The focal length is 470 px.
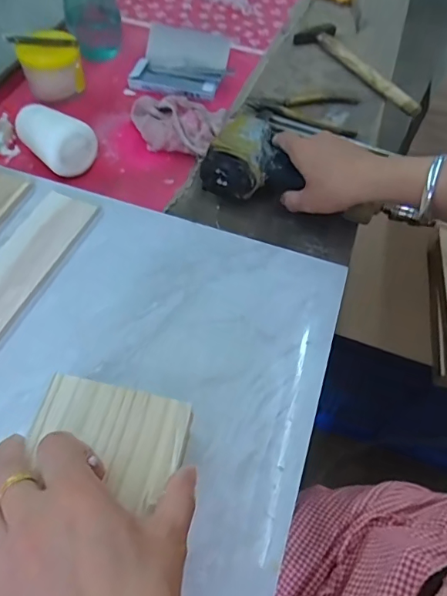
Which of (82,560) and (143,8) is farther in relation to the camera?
(143,8)

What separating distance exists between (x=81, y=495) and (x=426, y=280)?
2.296 ft

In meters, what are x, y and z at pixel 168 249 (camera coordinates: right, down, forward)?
(-0.057, -0.050, 0.482)

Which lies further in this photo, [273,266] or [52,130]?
[52,130]

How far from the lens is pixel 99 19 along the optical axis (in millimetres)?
687

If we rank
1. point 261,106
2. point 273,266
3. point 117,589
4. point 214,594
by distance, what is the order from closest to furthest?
point 117,589 → point 214,594 → point 273,266 → point 261,106

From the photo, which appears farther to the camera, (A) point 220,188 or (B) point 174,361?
(A) point 220,188

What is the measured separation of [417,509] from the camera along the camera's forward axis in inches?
15.57

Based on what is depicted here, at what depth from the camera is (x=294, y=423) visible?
0.39 metres

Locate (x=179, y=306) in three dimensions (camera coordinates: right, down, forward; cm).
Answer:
(-4.2, 0.8, 44.7)

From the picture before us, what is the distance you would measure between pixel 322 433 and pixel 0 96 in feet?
2.86

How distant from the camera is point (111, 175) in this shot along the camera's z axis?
1.898 ft

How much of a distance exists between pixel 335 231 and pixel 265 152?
0.12m

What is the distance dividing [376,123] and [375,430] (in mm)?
591

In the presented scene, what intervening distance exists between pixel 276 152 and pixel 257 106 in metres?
0.16

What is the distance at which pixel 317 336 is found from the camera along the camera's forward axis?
0.44m

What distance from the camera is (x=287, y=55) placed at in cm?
74.2

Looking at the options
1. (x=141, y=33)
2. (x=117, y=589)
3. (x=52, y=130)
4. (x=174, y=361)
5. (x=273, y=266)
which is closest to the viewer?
(x=117, y=589)

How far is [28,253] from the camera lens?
0.46m

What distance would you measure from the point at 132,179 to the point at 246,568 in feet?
1.43

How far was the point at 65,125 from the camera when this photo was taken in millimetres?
538

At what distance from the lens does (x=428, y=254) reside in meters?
0.77

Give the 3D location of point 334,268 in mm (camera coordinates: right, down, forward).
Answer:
(115, -31, 485)
